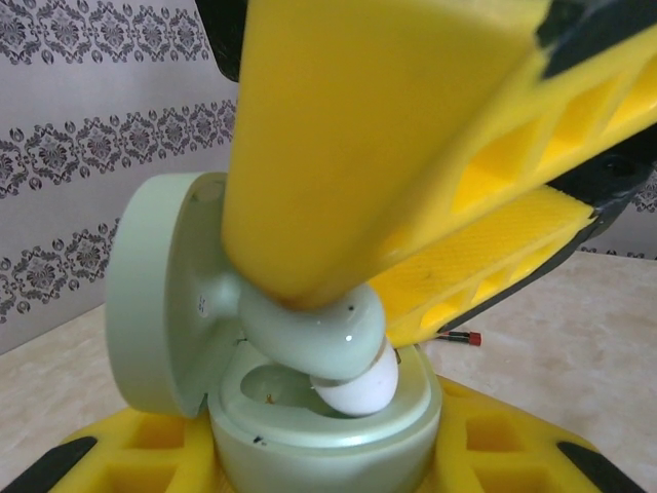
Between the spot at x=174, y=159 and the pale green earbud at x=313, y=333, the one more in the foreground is the pale green earbud at x=313, y=333.
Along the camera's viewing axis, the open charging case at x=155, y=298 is 4.9 cm out.
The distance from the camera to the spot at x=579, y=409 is 30.9 cm.
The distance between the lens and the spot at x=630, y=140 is 8.0 cm.
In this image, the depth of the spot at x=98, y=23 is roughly 50.1 cm.
